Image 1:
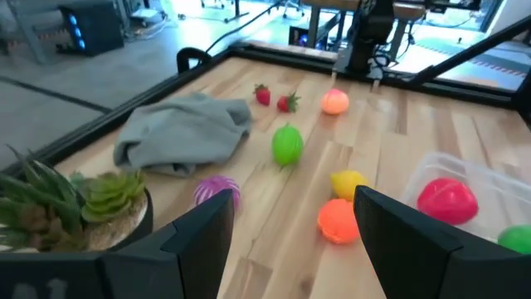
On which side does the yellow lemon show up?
right
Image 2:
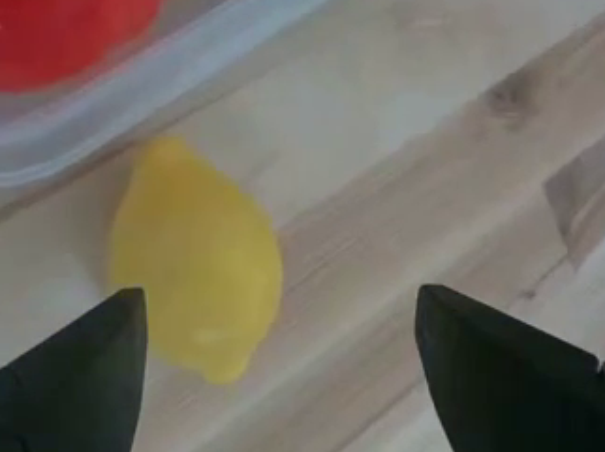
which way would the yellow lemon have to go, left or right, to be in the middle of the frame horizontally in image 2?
right
